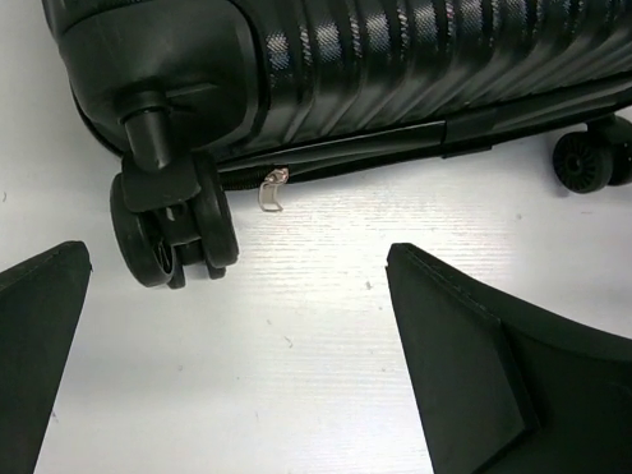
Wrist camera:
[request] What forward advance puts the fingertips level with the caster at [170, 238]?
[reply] About 4.5 centimeters
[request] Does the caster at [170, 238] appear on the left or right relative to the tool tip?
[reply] Left
